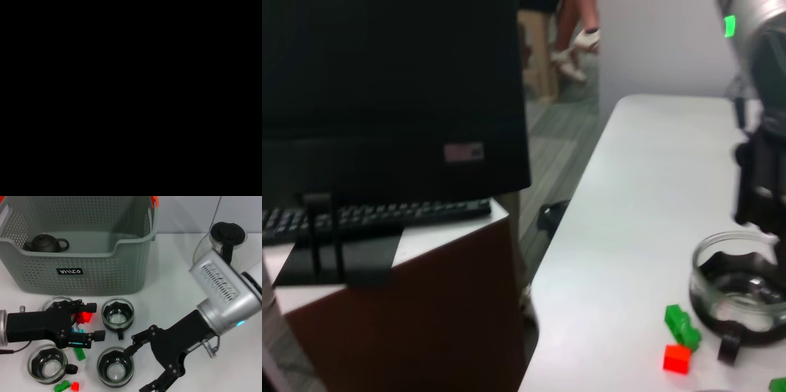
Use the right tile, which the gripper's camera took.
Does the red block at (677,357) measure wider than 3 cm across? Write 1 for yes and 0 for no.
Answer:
0
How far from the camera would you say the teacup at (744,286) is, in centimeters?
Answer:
36.7 cm
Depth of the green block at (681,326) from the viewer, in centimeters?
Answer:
34.4 cm
